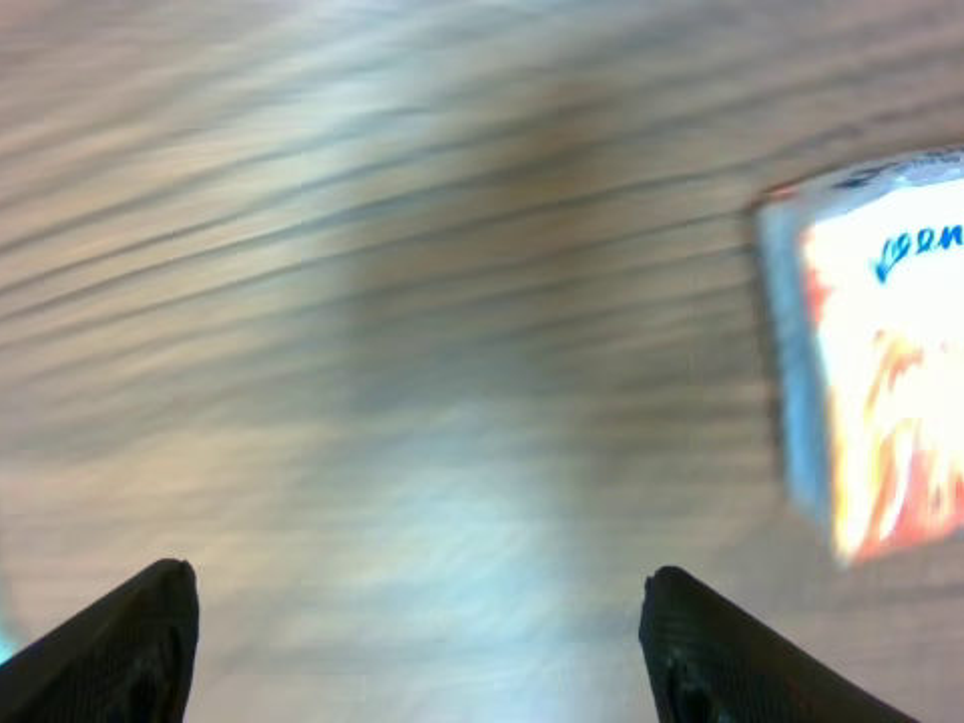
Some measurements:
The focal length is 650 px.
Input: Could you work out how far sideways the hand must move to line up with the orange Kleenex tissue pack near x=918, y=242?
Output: 0.098 meters right.
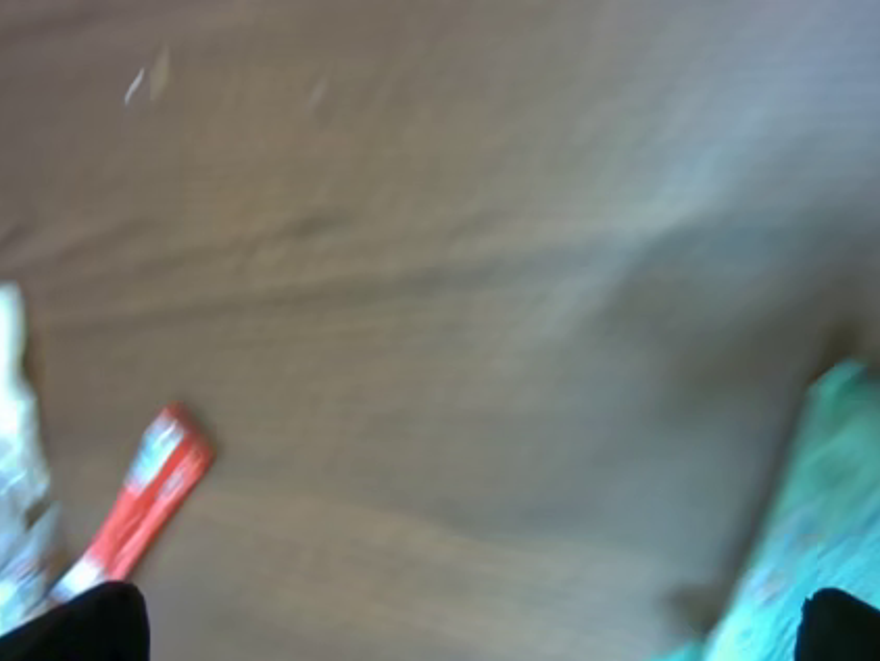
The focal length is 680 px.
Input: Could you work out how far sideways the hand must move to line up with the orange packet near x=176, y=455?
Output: 0.142 meters left.
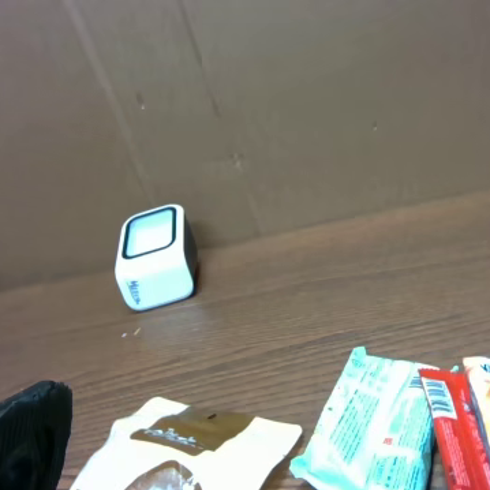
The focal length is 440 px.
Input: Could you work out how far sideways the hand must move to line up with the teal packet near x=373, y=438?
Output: 0.053 meters right.
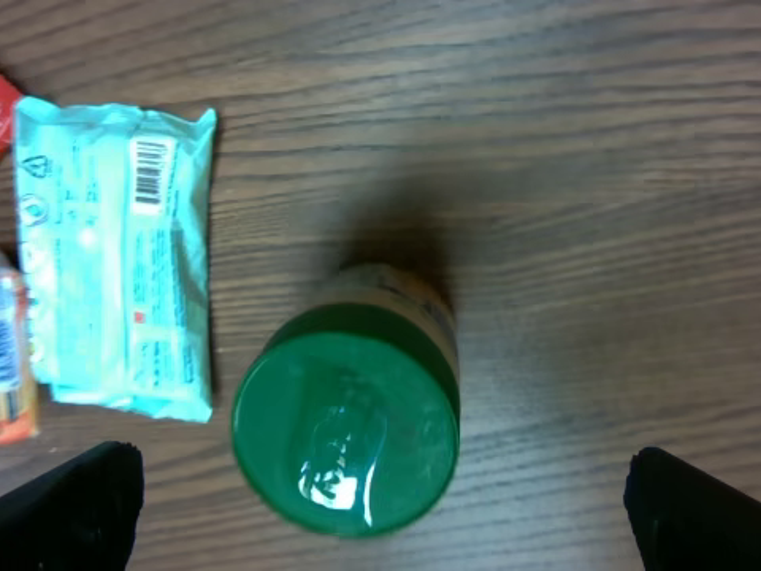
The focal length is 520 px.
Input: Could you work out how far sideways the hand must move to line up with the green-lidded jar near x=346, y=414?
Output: 0.011 meters left.
